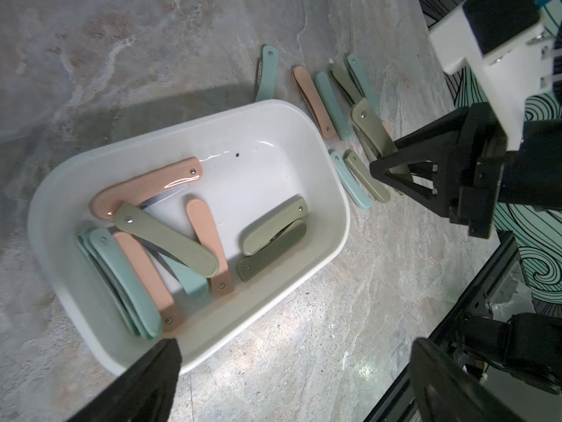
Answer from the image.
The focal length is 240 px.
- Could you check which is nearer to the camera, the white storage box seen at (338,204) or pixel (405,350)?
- The white storage box seen at (338,204)
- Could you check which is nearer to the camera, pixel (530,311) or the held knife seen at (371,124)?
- The held knife seen at (371,124)
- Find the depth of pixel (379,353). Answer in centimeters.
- 33.5 centimeters
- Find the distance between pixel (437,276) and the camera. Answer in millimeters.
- 413 millimeters
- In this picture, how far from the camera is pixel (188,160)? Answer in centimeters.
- 24.8 centimeters
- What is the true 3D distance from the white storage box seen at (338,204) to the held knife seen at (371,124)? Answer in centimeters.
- 8.6 centimeters
